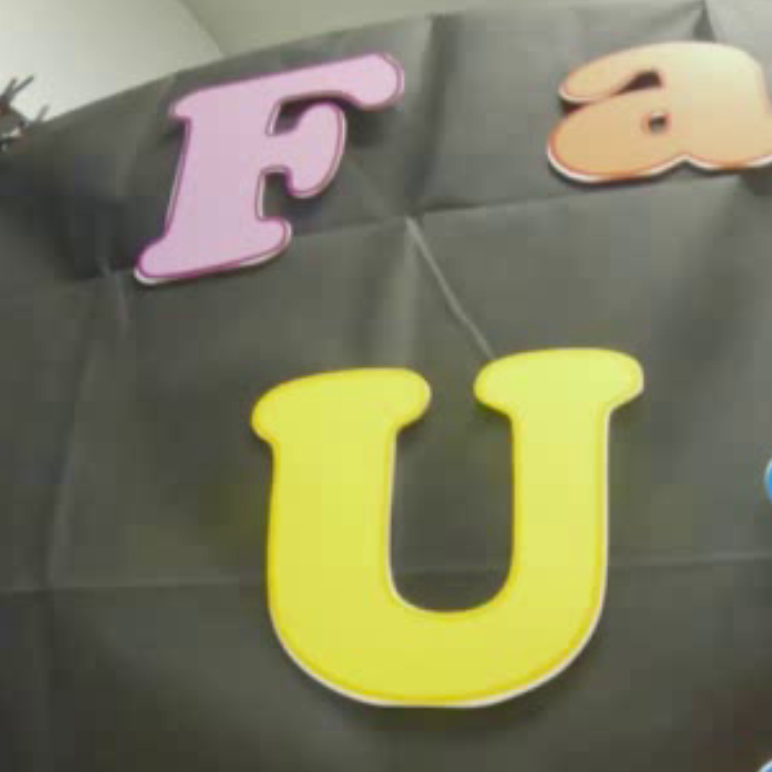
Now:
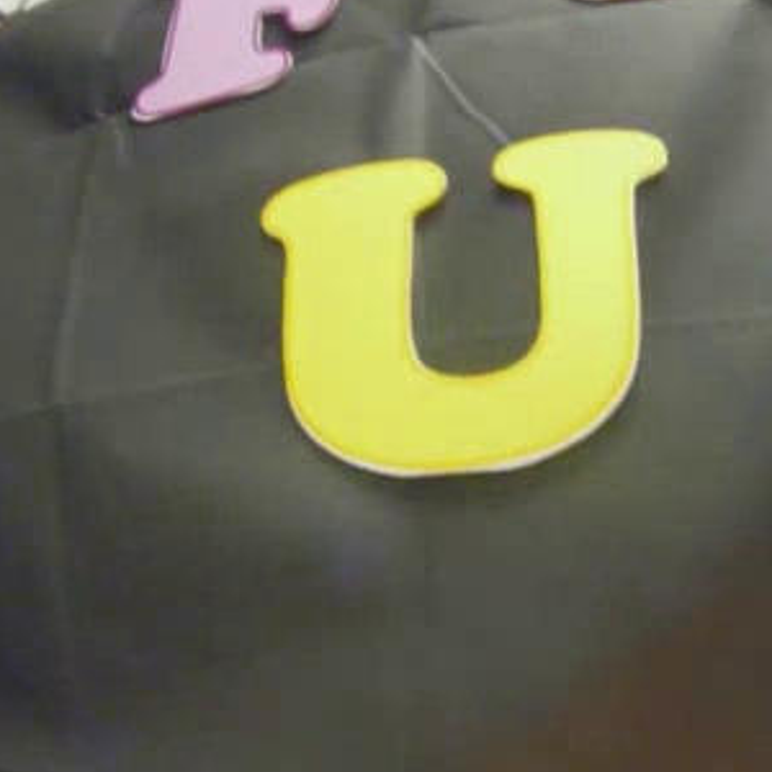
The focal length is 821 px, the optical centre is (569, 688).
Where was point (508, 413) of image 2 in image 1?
[477, 651]
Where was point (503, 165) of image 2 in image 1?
[484, 383]
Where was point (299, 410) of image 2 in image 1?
[281, 629]
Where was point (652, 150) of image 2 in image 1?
[629, 373]
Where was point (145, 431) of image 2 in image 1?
[134, 625]
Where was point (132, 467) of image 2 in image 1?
[120, 658]
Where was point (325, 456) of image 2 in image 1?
[304, 677]
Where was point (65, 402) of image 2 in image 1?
[59, 583]
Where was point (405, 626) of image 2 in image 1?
out of view
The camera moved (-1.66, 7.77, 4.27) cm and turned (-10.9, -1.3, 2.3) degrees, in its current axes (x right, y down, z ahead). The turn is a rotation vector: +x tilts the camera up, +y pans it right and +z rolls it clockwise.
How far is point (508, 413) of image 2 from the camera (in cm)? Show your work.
In image 1: (477, 651)
Lens distortion: too large to triangulate
Estimated depth ≈ 59.2 cm
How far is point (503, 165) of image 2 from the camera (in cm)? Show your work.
In image 1: (484, 383)
Lens distortion: too large to triangulate
Estimated depth ≈ 54.4 cm
